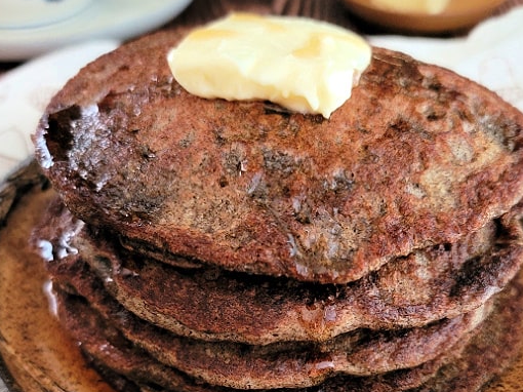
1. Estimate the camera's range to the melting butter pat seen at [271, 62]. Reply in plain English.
Relative to the camera, the melting butter pat seen at [271, 62] sits at a depth of 28.5 centimeters.
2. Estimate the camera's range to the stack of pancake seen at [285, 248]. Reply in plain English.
Relative to the camera, the stack of pancake seen at [285, 248] sits at a depth of 26.7 centimeters.
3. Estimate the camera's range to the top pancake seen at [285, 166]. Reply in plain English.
Relative to the camera, the top pancake seen at [285, 166] sits at a depth of 27.6 centimeters.
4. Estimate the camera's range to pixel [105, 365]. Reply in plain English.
Relative to the camera, pixel [105, 365] sits at a depth of 30.4 centimeters.
